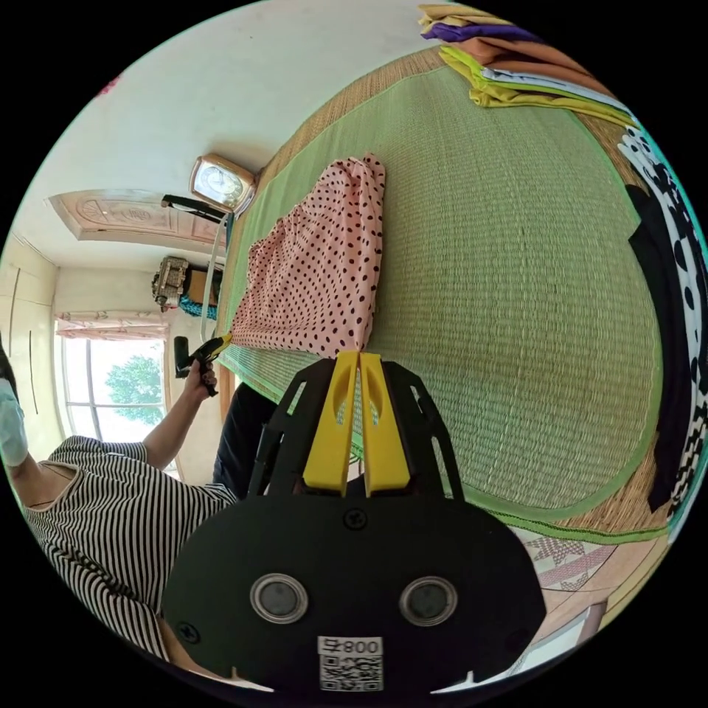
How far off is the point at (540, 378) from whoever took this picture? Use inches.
approx. 4.7in

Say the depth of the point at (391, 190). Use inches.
approx. 8.7in

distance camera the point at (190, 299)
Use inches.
approx. 73.2in

